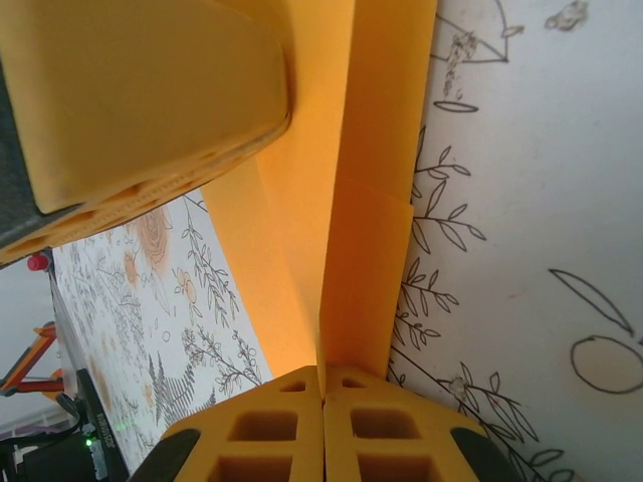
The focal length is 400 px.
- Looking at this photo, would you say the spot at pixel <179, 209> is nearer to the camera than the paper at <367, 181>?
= No
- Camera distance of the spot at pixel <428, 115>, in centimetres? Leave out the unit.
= 6.7
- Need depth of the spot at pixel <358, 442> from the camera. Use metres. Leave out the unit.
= 0.061
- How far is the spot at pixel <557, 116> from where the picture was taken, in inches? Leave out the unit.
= 2.1
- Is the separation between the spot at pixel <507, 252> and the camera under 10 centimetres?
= Yes
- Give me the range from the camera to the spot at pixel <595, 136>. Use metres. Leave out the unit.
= 0.049
